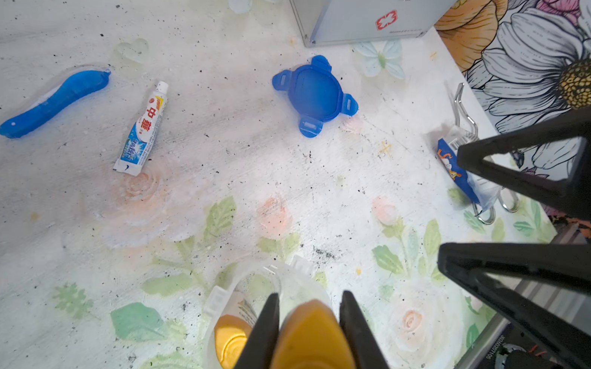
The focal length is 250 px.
Measure the straight-line distance from the spot at pixel 296,174 to the spot at pixel 506,228. (in millimeters) -> around 380 mm
In this picture, how far from the camera is the spot at pixel 506,228? (in millimeters) -> around 415 mm
If you measured from the camera, would the spot at pixel 584,255 or the spot at pixel 296,174 be closer? -> the spot at pixel 584,255
Between the spot at pixel 476,325 and the spot at pixel 49,40, what's closest to the camera? -> the spot at pixel 49,40
Find the distance between the spot at pixel 214,115 and the spot at pixel 455,111. (in millimeters) -> around 419 mm
How far apart are the spot at pixel 476,325 and the spot at pixel 584,255 in real space, point to point? (in millimeters) -> around 375 mm
